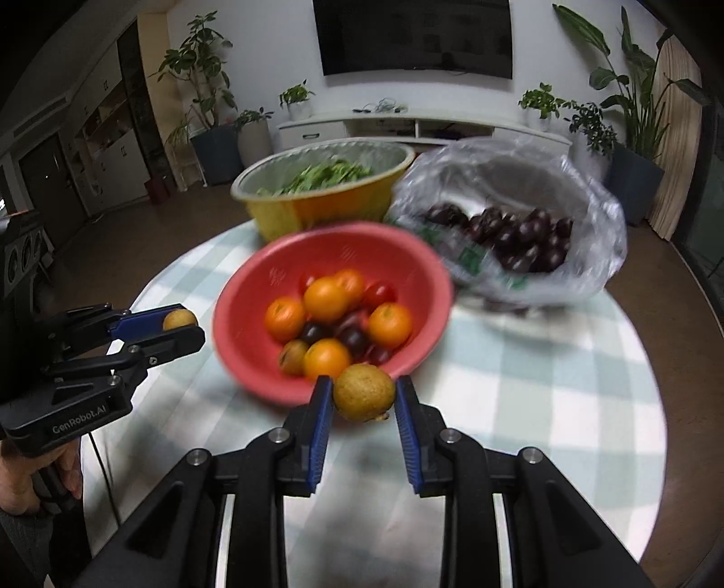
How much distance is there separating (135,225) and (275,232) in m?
2.809

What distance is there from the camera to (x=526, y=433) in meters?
0.175

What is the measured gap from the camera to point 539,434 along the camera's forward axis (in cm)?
17.2

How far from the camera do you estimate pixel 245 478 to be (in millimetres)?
60

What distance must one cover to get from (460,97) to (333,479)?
2.194m

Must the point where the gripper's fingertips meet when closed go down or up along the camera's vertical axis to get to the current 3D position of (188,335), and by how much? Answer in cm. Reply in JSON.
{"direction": "up", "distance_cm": 2.3}

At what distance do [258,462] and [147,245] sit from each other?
226.1 centimetres

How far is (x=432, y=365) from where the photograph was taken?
227 mm

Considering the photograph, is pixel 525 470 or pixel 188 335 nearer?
pixel 525 470

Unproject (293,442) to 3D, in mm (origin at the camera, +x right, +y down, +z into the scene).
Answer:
(-22, 41, 79)

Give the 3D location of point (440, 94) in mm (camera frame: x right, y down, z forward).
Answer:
(555, -1564, 1459)

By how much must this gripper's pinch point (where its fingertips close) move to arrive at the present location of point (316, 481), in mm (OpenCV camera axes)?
(-16, 15, -56)

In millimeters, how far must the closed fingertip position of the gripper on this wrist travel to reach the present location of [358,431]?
84

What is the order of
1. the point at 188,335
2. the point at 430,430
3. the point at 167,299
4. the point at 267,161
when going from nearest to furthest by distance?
the point at 430,430
the point at 188,335
the point at 167,299
the point at 267,161

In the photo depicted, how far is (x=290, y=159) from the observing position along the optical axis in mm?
404

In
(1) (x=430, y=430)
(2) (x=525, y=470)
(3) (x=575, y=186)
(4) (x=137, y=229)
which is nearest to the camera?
(2) (x=525, y=470)

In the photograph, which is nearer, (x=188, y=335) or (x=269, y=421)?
(x=188, y=335)

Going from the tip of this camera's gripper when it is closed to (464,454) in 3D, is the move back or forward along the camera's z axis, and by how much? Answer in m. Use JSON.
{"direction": "back", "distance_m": 0.058}

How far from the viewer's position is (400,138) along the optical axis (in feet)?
5.197

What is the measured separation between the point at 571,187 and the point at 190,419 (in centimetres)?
42.1

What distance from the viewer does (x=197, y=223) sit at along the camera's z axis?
1620mm

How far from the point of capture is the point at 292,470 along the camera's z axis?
2.75 inches

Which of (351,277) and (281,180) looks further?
(281,180)

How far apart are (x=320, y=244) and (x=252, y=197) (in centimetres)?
9.4

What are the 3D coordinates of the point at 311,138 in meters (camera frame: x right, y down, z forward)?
(-0.372, -1.266, 1.690)

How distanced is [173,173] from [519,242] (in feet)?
10.307

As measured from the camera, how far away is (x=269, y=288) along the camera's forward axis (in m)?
0.271
